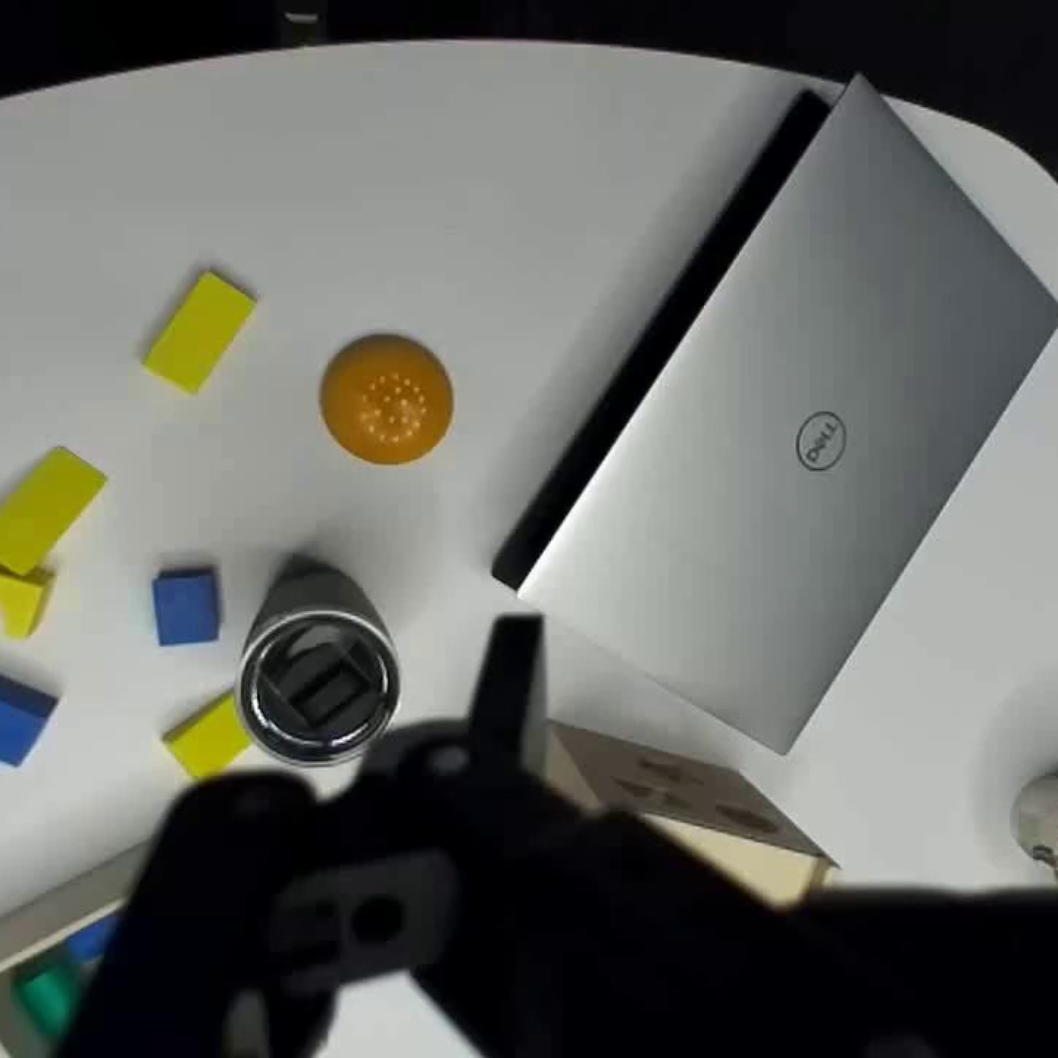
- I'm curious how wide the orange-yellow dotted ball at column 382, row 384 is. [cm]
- 6.9 centimeters
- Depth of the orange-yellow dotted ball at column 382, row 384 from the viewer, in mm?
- 582 millimeters
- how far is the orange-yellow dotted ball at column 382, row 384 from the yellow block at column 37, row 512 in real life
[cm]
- 18.4 centimeters
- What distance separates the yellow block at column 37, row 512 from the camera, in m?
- 0.547 meters
